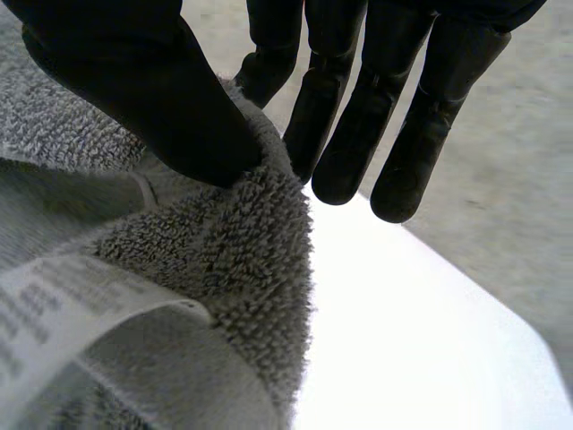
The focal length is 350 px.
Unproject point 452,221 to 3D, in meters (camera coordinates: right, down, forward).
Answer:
(0.299, 0.017, 0.620)

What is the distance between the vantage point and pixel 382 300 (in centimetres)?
46.8

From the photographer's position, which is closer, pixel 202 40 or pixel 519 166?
pixel 519 166

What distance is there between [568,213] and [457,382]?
1.164 ft

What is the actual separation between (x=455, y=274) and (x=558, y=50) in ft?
1.204

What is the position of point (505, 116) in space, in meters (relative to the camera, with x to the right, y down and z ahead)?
(0.345, -0.148, 0.544)

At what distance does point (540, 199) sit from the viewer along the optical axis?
1.823ft

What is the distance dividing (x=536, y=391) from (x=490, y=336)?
0.079 metres

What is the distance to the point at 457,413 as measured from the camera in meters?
0.346

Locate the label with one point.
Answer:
(55,313)

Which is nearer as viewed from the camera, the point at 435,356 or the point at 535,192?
the point at 435,356

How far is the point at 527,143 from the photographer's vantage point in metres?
0.541

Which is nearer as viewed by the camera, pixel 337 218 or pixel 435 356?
pixel 435 356

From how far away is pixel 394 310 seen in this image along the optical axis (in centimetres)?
45.8

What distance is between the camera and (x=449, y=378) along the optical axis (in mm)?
386

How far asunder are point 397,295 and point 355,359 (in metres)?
0.150

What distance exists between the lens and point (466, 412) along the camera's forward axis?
34.9cm

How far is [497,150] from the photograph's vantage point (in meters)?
0.561
